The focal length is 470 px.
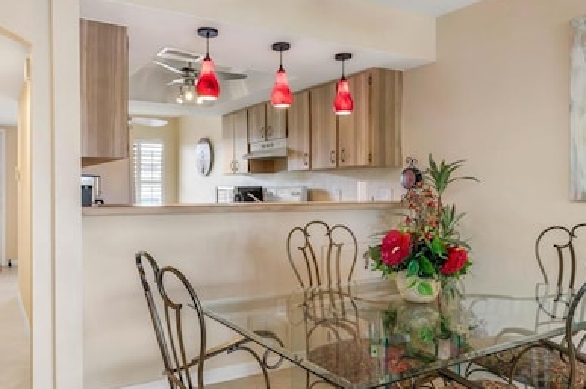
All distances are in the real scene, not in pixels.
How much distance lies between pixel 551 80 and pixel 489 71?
1.41 feet

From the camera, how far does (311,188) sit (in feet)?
16.2

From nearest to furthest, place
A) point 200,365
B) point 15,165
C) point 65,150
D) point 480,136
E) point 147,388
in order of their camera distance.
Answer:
point 200,365, point 65,150, point 147,388, point 480,136, point 15,165

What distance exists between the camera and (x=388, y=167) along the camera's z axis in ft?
12.6

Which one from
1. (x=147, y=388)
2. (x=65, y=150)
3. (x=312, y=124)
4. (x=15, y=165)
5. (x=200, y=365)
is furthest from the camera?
(x=15, y=165)

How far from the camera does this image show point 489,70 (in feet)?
10.5

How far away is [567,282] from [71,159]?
2806 mm

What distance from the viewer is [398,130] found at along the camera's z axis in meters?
3.79

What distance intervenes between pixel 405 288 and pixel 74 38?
6.29 feet

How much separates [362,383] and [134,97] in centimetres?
458

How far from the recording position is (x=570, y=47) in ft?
9.01

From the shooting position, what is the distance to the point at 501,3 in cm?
309

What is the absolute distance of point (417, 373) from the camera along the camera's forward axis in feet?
4.53

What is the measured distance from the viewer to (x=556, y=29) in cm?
282

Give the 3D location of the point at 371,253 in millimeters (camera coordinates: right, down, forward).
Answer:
(342, 258, 2104)

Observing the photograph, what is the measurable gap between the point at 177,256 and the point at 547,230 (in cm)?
213

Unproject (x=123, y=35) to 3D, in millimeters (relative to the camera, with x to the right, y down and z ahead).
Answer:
(-956, -895, 2569)

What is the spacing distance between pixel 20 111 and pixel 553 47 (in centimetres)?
463

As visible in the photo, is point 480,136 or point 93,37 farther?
point 480,136

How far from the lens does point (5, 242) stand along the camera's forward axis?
663cm

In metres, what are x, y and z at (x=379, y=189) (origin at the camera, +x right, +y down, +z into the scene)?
(0.74, -0.04, 4.11)

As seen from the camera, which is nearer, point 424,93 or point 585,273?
point 585,273

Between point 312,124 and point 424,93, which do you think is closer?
point 424,93
